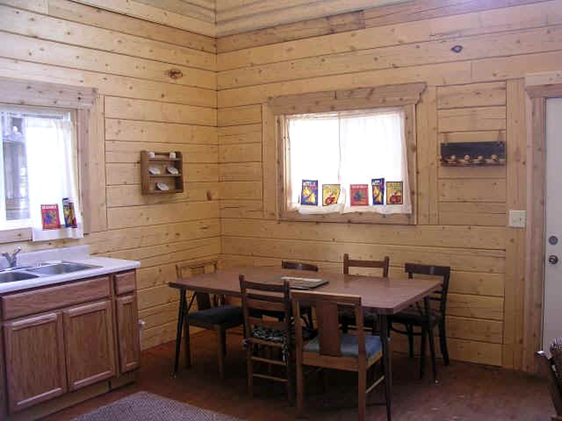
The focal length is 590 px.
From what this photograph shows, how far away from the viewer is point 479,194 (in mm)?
4469

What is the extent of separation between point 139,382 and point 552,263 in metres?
3.10

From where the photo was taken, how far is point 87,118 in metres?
4.60

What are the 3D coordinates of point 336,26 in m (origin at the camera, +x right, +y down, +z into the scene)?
(0.48, -1.57, 5.05)

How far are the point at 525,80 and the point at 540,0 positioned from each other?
55 cm

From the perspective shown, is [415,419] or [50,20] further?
[50,20]

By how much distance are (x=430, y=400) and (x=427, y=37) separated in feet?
8.85

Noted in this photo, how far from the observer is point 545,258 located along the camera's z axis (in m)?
4.24

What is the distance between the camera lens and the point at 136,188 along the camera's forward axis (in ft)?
16.5

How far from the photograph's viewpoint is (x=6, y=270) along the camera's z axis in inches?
154

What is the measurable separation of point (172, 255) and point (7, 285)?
79.0 inches

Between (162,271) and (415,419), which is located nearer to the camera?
(415,419)

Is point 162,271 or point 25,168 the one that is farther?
point 162,271

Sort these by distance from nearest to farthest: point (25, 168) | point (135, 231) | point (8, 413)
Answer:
point (8, 413)
point (25, 168)
point (135, 231)

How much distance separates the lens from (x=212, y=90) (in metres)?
5.80

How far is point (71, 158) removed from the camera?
4.52m

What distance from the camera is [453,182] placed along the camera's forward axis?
4570 millimetres

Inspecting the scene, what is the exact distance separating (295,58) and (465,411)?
3245mm

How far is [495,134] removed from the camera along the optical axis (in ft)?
14.4

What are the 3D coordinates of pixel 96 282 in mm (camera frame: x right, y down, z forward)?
(-1244, 488, 3998)

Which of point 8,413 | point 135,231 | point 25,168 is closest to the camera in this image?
point 8,413

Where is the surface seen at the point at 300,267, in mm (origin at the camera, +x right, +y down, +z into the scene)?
(165, 473, 4887)

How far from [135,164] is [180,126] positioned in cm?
65
